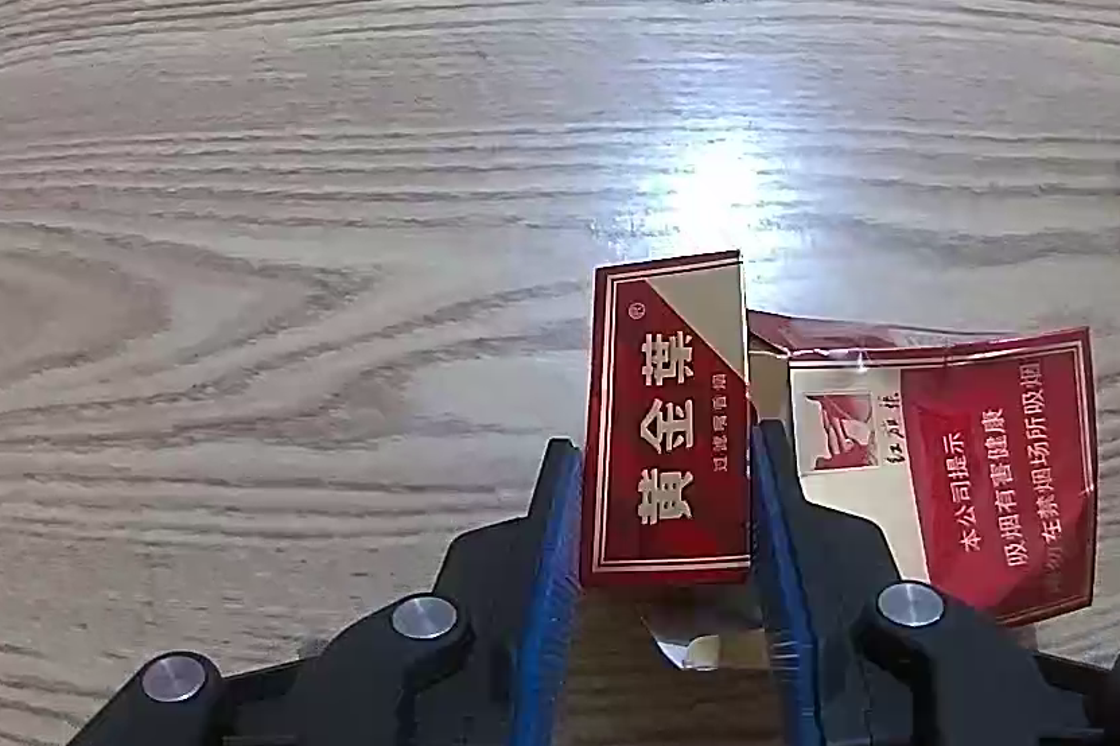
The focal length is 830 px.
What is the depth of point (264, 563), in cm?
14.7
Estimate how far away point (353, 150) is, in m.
0.201
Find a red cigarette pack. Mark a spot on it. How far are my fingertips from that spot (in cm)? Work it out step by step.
Where the fingertips would meet: pixel (654, 466), depth ≈ 13.1 cm
Red cigarette pack: pixel (669, 329), depth ≈ 13.5 cm
Ahead = object depth − fingertip depth = 13.5 − 13.1 = 0.4 cm
Right of the fingertips ≈ 0.2 cm
Down from the fingertips ≈ -2.2 cm
Total distance = √(ahead² + right² + down²) = √(0.4² + 0.2² + (-2.2)²) = 2.2 cm
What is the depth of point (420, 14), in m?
0.228
